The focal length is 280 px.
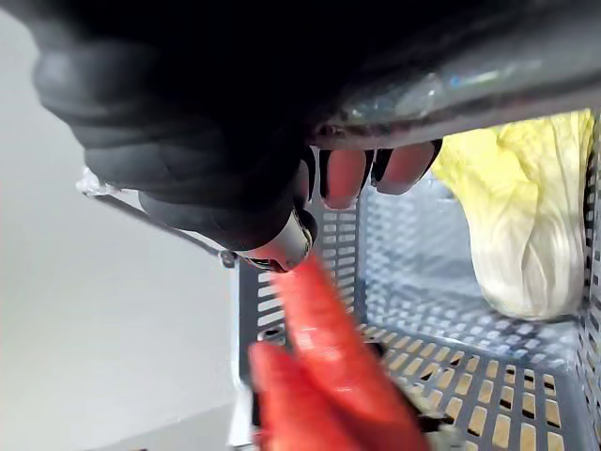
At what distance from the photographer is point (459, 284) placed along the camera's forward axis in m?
0.312

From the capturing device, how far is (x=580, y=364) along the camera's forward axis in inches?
8.64

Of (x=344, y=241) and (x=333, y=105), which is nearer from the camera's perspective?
(x=333, y=105)

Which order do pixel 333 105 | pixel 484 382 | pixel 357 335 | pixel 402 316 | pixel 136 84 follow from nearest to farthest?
pixel 136 84 → pixel 333 105 → pixel 357 335 → pixel 484 382 → pixel 402 316

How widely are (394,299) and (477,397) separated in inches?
5.32

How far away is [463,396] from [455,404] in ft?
0.038

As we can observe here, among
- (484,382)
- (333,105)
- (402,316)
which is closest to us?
(333,105)

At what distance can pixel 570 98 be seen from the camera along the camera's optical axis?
0.050m

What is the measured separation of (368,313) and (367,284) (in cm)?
3.9

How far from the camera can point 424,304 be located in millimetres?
337

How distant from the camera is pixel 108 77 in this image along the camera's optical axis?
0.042m

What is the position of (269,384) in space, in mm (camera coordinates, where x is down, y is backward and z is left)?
(83, -158, 13)

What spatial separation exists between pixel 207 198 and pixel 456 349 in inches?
12.92

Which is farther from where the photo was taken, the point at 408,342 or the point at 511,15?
the point at 408,342

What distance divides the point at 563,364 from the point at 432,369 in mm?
115

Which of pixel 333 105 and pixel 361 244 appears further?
pixel 361 244

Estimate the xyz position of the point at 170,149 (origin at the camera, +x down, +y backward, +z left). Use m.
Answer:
(-0.016, -0.053, 0.023)

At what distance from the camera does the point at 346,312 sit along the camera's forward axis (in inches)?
7.22

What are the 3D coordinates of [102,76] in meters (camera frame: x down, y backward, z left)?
(-0.023, -0.041, 0.028)

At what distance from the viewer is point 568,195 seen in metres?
0.227

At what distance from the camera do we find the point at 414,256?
1.123 feet

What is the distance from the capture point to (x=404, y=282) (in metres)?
0.352

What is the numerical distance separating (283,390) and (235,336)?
10.7 centimetres
